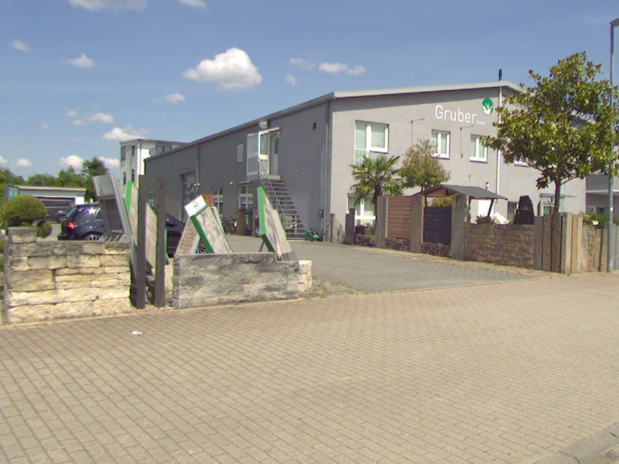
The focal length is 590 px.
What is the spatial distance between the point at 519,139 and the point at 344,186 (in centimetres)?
990

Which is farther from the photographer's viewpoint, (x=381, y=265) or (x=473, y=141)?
(x=473, y=141)

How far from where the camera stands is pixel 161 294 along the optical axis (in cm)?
894

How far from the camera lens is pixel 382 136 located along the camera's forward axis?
86.0ft

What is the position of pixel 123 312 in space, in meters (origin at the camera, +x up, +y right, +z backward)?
(-0.96, -2.32, -7.41)

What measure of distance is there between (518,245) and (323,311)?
375 inches

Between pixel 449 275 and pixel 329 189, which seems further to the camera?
pixel 329 189

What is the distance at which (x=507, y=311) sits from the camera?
344 inches

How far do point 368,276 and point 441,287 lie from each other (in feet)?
6.10

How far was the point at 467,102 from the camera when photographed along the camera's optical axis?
2822cm

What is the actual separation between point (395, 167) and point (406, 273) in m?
10.1

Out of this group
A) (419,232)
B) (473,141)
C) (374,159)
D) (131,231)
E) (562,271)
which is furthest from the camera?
(473,141)

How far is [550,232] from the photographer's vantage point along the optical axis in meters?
15.0

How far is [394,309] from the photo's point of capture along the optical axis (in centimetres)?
845

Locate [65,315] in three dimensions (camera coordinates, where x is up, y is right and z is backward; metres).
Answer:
(-0.94, -2.87, -6.99)

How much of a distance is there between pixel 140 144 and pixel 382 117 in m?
40.0

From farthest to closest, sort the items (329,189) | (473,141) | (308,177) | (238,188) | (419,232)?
(238,188) > (473,141) > (308,177) > (329,189) > (419,232)

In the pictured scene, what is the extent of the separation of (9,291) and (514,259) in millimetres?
13017

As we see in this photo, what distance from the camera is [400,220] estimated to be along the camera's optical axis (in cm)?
2072

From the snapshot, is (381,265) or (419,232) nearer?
(381,265)

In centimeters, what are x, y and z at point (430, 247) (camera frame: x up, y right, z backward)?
(-49, 398, -1918)

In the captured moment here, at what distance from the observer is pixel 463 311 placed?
850 cm

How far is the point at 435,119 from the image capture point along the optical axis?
89.8 feet
